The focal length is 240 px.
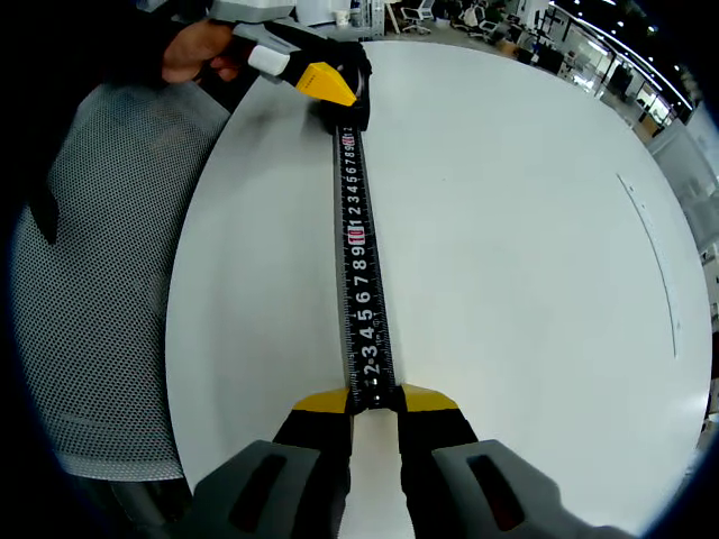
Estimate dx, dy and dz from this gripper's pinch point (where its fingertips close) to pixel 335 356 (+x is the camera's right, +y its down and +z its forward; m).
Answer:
(-0.023, -0.014, 0.008)

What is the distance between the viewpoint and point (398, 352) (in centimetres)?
13.3

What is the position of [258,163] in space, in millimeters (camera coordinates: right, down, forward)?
(-106, -110, 195)

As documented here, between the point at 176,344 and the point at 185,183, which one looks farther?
the point at 185,183

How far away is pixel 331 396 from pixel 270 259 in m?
0.11

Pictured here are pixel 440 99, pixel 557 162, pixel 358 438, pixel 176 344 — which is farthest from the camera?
pixel 440 99

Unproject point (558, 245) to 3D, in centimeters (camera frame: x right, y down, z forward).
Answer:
(16.1, -2.6, 15.2)

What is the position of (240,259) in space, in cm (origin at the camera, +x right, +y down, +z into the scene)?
(-9.5, -1.2, 15.9)

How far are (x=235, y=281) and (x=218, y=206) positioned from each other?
84mm

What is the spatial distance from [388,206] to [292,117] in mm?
176

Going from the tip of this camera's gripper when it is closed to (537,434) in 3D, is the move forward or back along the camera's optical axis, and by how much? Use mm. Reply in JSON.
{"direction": "back", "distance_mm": 20}

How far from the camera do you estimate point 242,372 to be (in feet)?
0.43

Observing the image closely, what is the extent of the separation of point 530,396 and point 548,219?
147 mm

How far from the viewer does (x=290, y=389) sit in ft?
0.42

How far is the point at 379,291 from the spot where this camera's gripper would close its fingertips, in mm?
54

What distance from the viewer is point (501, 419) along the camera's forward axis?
0.11 meters

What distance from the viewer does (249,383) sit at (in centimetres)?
12.9

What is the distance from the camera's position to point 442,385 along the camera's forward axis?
0.12m

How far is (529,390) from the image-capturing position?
11.8cm

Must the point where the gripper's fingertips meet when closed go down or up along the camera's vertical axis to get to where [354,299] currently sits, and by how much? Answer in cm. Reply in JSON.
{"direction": "up", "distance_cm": 4.9}

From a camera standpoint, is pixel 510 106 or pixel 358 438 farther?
pixel 510 106

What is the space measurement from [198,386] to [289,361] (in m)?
0.08

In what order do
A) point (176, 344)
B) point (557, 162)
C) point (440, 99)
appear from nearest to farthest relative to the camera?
point (176, 344), point (557, 162), point (440, 99)

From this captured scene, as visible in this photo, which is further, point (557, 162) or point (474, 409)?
point (557, 162)

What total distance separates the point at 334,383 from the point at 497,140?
26.8cm

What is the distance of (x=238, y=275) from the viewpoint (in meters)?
0.15

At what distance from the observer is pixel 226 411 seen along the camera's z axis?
121 millimetres
